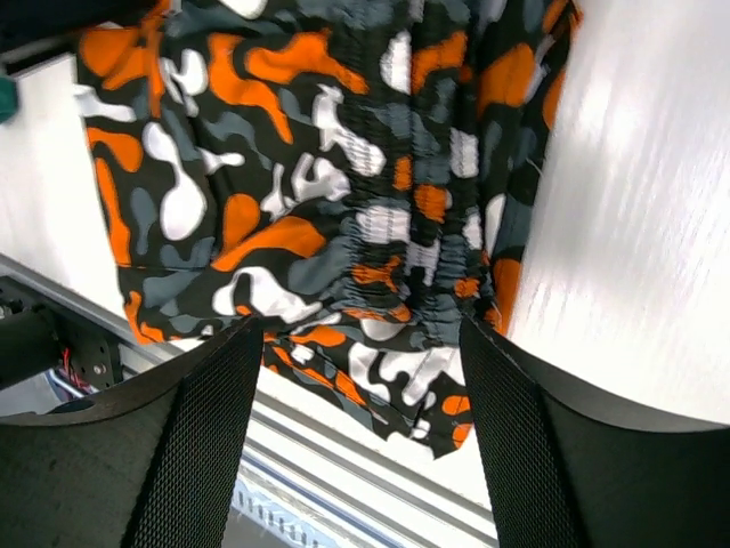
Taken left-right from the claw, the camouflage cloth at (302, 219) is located 0.025 m to the left.
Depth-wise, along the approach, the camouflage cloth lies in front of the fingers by 0.058 m.
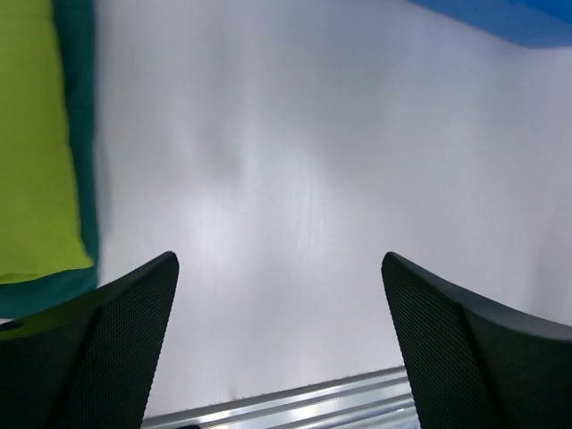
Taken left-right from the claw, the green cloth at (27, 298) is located 0.208 m to the left.
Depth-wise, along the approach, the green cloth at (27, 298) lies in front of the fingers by 0.049 m.
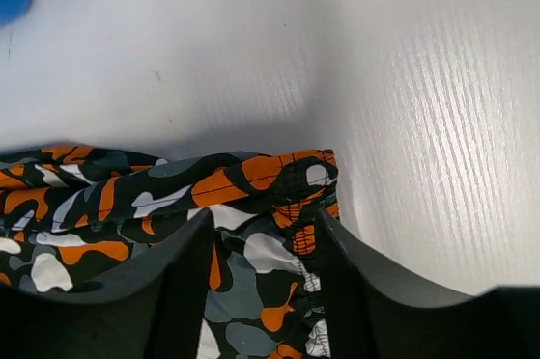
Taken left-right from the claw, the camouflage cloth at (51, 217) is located 0.138 m to the left.
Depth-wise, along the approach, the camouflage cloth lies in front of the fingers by 0.050 m.
